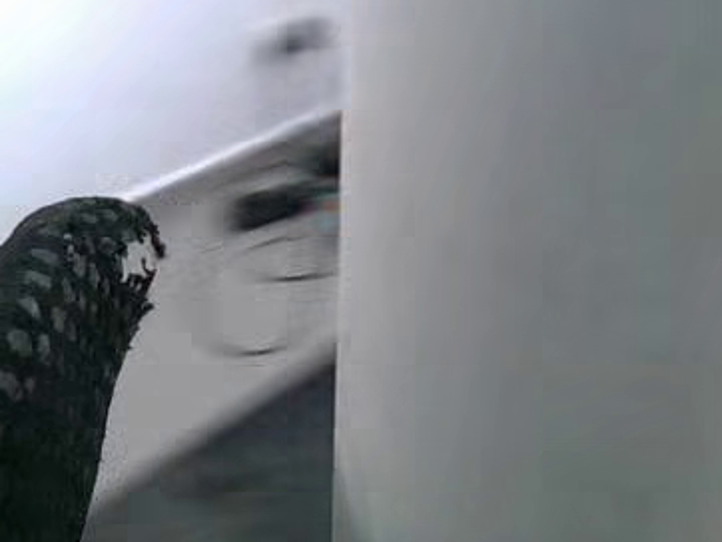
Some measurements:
Operator: What's the camera depth reading for point <84, 244>? Give it in m. Digits only.
Robot: 0.081
Operator: How far from the camera would you say point <40, 461> is? Give it in m. Digits only.
Robot: 0.064
Operator: So how far away from us is point <691, 28> in this picture? Give it in m. Digits only.
Robot: 0.049
Operator: At what distance from the camera does point <48, 487> appear? Give it in m. Digits only.
Robot: 0.064
Operator: Check whether the distance from the camera to point <623, 220> exceeds 0.075m. True or false?
Robot: False.
